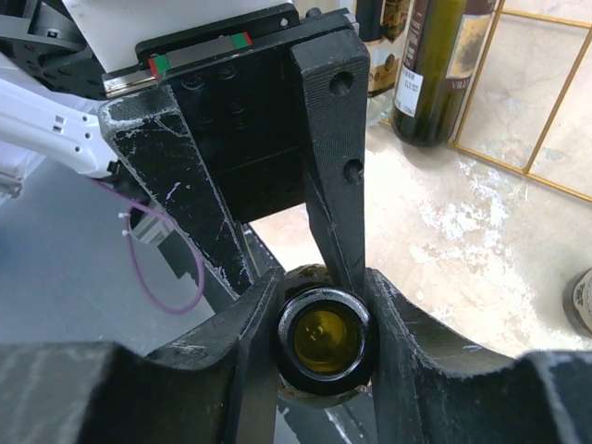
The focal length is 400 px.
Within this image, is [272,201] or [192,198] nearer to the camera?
[192,198]

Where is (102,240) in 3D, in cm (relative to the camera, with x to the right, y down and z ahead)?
(-30.4, 3.0, 65.6)

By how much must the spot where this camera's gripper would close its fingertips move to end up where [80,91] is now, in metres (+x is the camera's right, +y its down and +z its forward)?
(-0.139, -0.107, 0.104)

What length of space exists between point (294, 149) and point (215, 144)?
27 millimetres

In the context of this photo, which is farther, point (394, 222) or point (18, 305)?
point (18, 305)

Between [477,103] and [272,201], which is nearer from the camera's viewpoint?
[272,201]

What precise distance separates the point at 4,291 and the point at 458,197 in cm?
74.9

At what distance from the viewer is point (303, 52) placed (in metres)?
0.11

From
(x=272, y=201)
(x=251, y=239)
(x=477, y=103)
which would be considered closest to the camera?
(x=272, y=201)

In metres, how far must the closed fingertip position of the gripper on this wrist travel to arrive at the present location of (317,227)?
0.03

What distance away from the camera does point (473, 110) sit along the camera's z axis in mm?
481

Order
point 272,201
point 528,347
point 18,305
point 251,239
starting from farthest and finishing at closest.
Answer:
1. point 18,305
2. point 251,239
3. point 528,347
4. point 272,201

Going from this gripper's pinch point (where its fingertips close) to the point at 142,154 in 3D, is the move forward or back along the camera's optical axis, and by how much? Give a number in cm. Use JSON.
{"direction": "back", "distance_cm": 3.3}

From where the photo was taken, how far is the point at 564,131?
0.43m

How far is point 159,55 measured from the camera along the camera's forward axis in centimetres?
11.8

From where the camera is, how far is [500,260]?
17.03 inches

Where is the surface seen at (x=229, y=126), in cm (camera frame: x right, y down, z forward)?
(-2.0, -3.0, 12.6)

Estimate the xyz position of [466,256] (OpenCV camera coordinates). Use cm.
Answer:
(19.7, 4.0, 44.8)

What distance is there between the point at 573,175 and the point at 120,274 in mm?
623

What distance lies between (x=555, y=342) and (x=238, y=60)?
436 mm

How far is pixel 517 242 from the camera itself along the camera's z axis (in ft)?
1.41

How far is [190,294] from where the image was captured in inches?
22.59

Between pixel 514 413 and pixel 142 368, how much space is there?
3.0 cm

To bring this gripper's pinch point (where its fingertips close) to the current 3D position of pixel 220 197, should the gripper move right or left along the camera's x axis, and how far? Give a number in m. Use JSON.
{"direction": "left", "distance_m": 0.035}

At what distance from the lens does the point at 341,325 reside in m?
0.11

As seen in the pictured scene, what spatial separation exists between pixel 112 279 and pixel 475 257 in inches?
20.54

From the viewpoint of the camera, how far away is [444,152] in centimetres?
48.4
